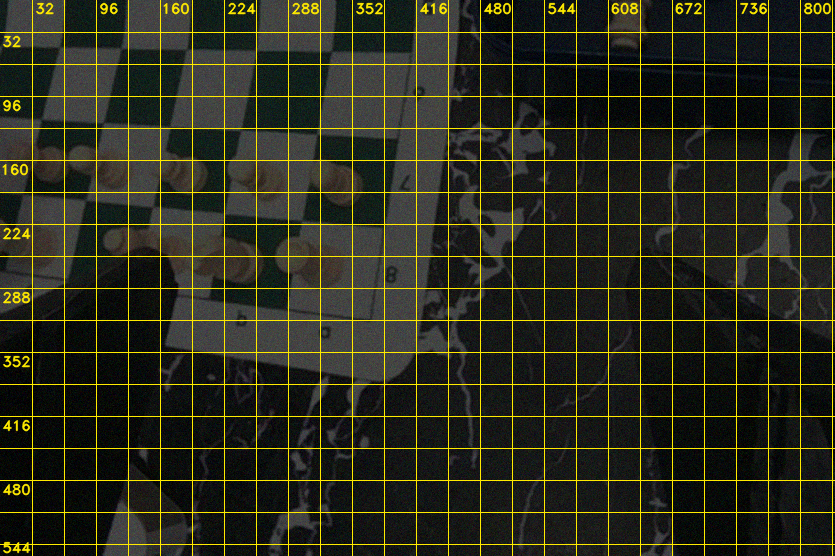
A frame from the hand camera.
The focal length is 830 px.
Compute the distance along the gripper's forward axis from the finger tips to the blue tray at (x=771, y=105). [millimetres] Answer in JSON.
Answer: {"estimate_mm": 106}
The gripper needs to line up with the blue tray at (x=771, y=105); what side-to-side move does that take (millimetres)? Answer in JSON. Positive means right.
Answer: {"right_mm": 119}
